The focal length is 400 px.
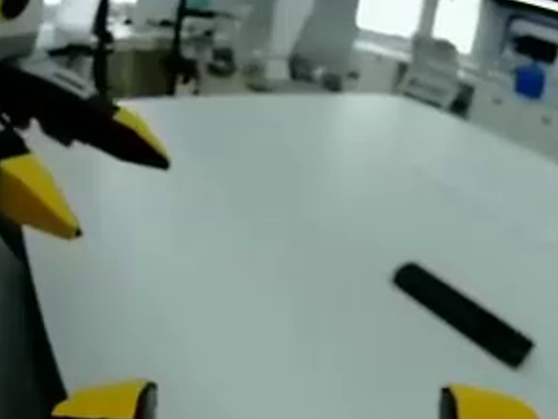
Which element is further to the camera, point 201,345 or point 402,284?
point 402,284

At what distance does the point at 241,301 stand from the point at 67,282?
0.479ft

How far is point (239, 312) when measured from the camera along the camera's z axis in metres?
0.31

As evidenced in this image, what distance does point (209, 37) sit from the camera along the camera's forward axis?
2.18 meters

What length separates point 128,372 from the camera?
0.778 feet

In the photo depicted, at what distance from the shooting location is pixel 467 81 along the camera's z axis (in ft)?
8.81

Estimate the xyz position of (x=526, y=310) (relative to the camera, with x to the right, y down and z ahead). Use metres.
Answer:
(0.252, 0.107, 0.349)

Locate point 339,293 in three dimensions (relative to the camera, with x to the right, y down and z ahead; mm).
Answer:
(52, 74, 347)

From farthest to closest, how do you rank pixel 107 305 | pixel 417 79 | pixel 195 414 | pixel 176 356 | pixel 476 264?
pixel 417 79 > pixel 476 264 > pixel 107 305 > pixel 176 356 > pixel 195 414

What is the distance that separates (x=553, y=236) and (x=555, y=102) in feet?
9.73

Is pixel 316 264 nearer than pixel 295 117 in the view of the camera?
Yes

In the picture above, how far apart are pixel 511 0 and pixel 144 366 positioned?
5.82 meters

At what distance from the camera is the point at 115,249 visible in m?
0.35

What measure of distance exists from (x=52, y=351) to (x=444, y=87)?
10.175 feet

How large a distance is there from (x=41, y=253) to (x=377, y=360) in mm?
300

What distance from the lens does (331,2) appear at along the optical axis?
3.79 meters

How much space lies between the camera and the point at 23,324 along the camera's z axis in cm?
27.4

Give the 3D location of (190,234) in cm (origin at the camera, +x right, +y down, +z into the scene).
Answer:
(-8.8, 2.5, 39.2)

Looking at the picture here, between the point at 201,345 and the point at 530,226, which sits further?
the point at 530,226

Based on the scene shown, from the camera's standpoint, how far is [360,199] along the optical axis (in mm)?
520

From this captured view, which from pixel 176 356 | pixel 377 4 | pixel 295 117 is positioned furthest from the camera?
pixel 377 4

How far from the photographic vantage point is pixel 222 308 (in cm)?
30.9

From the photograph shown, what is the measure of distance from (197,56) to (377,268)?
2.14 metres
